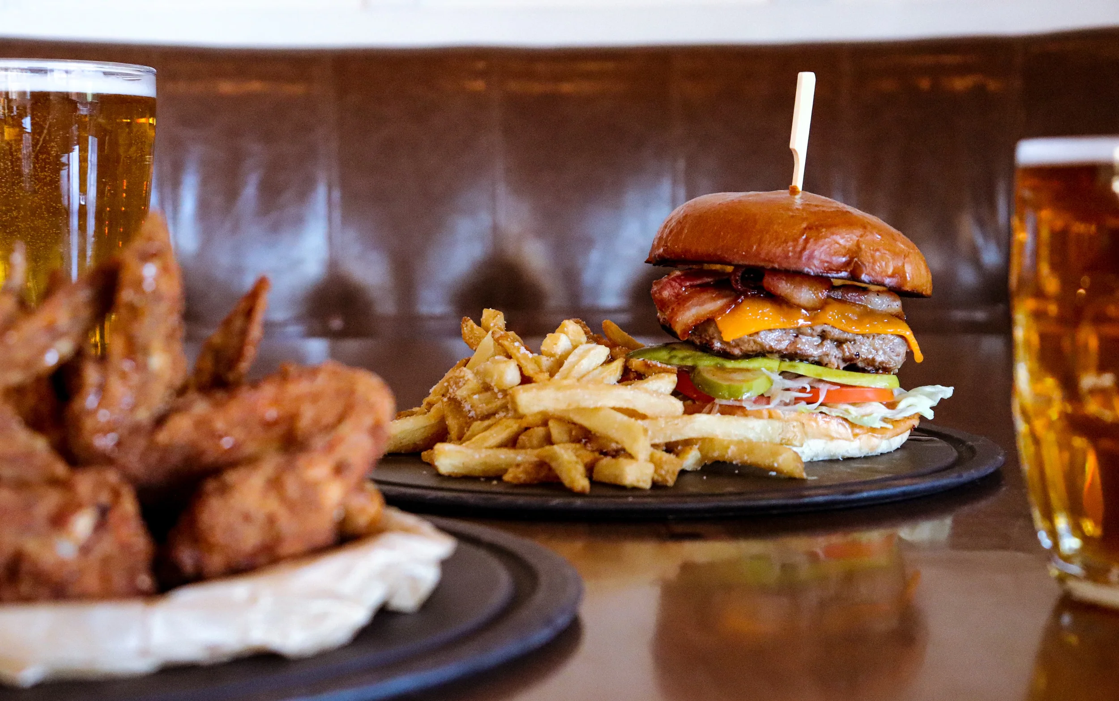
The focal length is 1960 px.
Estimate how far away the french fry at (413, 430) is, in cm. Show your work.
Opposite edges: (386, 447), (446, 423)
Real size ≈ 2.6 cm
Size in the image = √((446 - 386)² + (447 - 423)²) = 65 px
Depth = focal length · real size / size in the image = 1960 · 2.6 / 65 = 78.4 cm
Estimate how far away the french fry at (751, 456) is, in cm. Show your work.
Opposite edges: (697, 446), (803, 464)
Real size ≈ 4.1 cm
Size in the image = √((803 - 697)² + (464 - 446)²) = 108 px
Depth = focal length · real size / size in the image = 1960 · 4.1 / 108 = 74.4 cm
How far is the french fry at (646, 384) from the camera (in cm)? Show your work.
Opposite edges: (622, 384), (676, 383)
Real size ≈ 2.2 cm
Size in the image = √((676 - 622)² + (384 - 383)²) = 54 px
Depth = focal length · real size / size in the image = 1960 · 2.2 / 54 = 79.9 cm
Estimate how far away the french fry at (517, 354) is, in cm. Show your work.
Opposite edges: (496, 329), (544, 381)
Real size ≈ 2.9 cm
Size in the image = √((544 - 496)² + (381 - 329)²) = 71 px
Depth = focal length · real size / size in the image = 1960 · 2.9 / 71 = 80.1 cm
